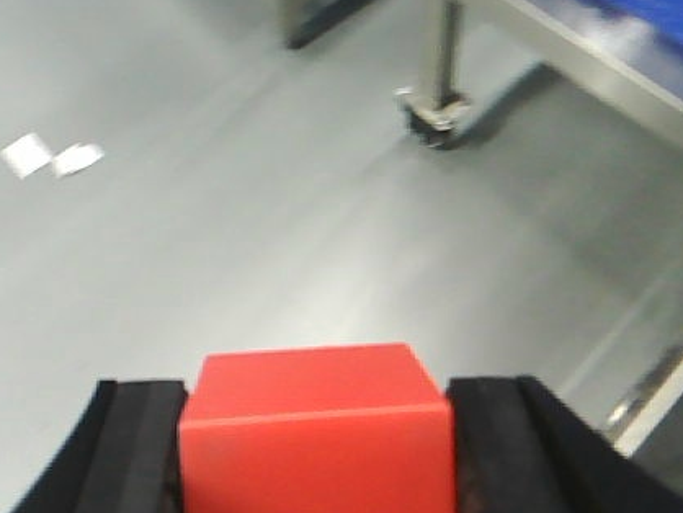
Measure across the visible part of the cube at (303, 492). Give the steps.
Actual size ≈ 3.7 cm
Edge pixels: (183, 496), (454, 487)
Size in pixels = sqrt((454 - 183)^2 + (496 - 487)^2) = 271 px
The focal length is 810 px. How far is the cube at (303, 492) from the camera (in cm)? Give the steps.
Distance from the camera = focal length * actual size / size in pixels = 810 * 3.7 / 271 = 11.1 cm
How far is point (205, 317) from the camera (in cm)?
117.5
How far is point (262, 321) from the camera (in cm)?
116.4
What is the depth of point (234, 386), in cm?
12.0
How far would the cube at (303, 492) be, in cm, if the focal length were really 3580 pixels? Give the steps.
Distance from the camera = focal length * actual size / size in pixels = 3580 * 3.7 / 271 = 48.9 cm
